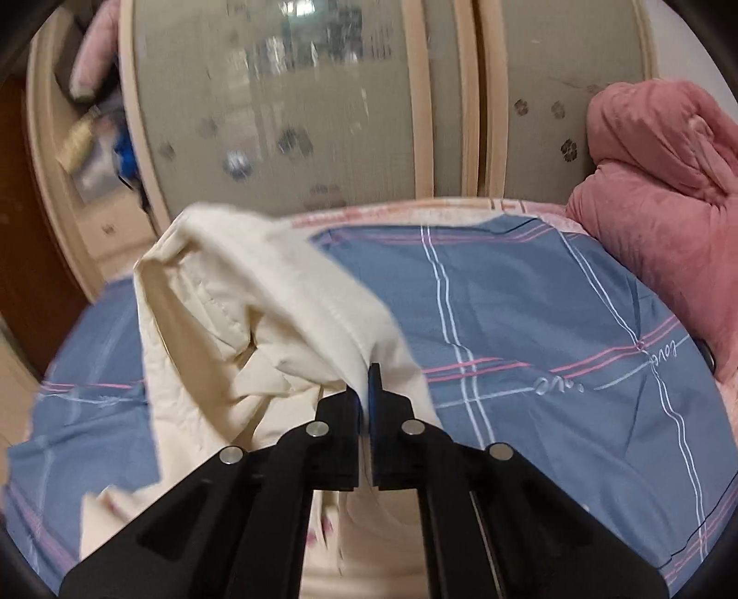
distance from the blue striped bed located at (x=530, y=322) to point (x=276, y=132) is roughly 68.5 centimeters
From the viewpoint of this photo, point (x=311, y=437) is 7.8 centimeters away.
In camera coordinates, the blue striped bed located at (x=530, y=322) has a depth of 35.0 centimeters.
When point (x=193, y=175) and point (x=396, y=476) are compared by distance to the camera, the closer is point (x=396, y=476).
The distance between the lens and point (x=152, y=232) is 76.0 centimeters.
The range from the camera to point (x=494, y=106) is 56.7 centimeters.
